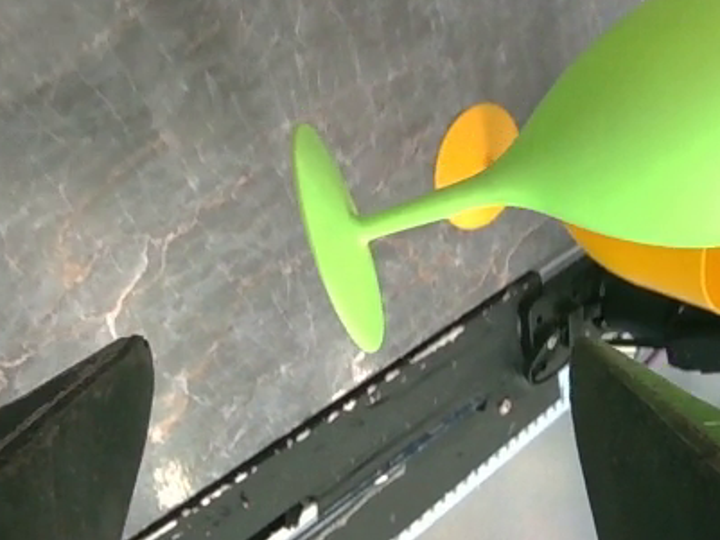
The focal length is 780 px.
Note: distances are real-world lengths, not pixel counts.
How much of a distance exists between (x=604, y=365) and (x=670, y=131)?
3.73 inches

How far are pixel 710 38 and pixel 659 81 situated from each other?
0.052 feet

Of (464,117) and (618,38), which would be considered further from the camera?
(464,117)

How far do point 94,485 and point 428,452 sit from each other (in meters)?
0.398

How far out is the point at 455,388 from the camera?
503 millimetres

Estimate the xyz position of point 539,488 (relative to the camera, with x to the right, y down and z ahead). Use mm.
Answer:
(139, 169, 600)

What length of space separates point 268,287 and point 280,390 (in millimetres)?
59

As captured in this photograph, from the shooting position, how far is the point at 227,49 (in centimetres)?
34.0

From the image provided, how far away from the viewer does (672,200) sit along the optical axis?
204 mm

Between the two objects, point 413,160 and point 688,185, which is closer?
point 688,185

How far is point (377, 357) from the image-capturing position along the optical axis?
45.0 cm

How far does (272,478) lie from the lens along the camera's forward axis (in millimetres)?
421

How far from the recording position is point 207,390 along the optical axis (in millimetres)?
380

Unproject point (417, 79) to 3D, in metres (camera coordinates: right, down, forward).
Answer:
(0.031, -0.102, 0.415)

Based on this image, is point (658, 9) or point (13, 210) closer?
point (658, 9)

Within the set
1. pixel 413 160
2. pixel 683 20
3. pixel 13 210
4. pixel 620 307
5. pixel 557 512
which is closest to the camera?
pixel 683 20

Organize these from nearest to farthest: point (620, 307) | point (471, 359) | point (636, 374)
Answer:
point (636, 374)
point (471, 359)
point (620, 307)

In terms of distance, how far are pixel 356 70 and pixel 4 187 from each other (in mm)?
176

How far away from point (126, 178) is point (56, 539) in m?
0.241

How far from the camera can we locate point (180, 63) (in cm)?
32.7

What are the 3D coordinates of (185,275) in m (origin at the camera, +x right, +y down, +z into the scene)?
(-0.079, 0.002, 0.356)

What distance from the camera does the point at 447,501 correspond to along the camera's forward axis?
526mm

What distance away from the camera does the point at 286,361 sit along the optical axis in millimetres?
407
